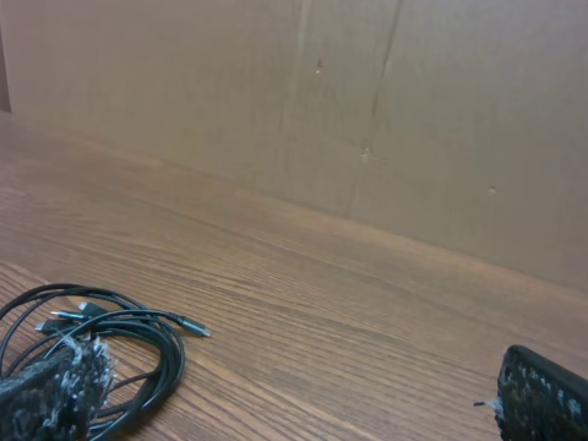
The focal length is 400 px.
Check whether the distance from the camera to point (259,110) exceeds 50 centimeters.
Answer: Yes.
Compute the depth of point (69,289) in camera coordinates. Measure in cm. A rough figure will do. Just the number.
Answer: 38
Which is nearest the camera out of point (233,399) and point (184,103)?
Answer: point (233,399)
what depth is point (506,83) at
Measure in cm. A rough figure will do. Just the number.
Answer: 51
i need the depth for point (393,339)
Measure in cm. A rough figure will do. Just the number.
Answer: 40
